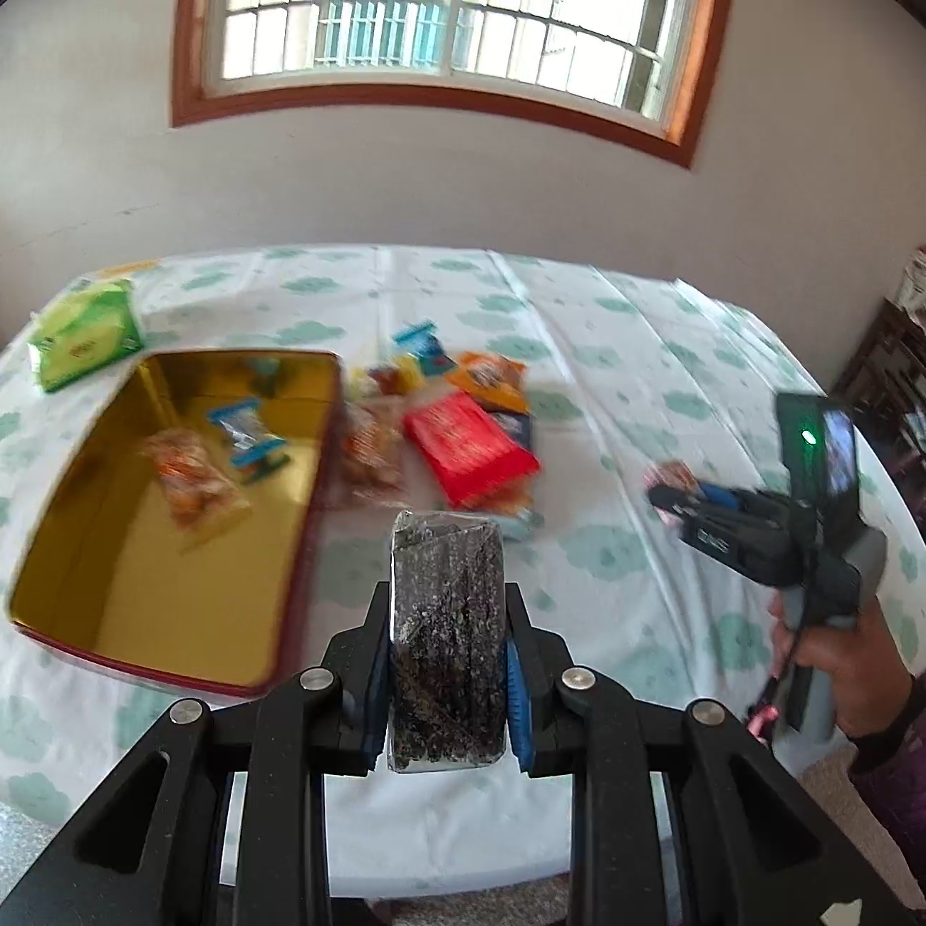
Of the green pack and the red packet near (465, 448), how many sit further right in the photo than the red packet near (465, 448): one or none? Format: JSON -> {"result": "none"}
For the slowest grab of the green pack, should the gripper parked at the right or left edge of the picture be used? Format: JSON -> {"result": "right"}
